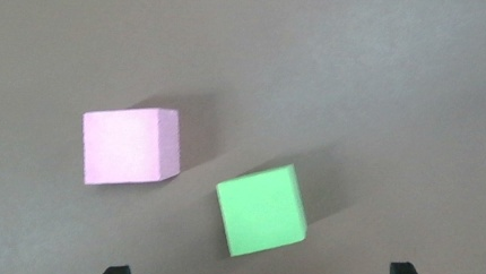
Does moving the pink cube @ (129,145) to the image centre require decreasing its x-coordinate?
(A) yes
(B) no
(B) no
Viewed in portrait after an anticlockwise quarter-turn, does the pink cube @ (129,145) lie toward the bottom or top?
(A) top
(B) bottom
(B) bottom
